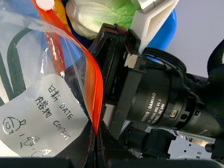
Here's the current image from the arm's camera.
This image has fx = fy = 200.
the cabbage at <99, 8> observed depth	35.0 centimetres.
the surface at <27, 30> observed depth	17.0 centimetres.
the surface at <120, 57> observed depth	14.8 centimetres.
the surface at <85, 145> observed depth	9.0 centimetres.
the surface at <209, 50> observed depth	62.4 centimetres.
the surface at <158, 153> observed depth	47.2 centimetres.
